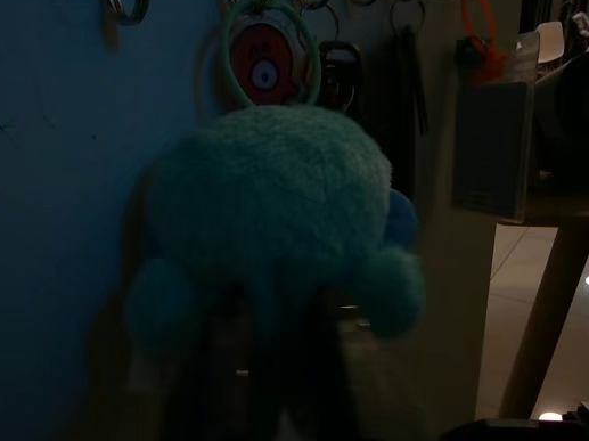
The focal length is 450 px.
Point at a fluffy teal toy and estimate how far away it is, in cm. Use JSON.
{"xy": [272, 203], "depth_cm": 10.5}
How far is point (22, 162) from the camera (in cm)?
12.5
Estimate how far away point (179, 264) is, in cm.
11.3
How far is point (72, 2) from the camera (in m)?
0.123
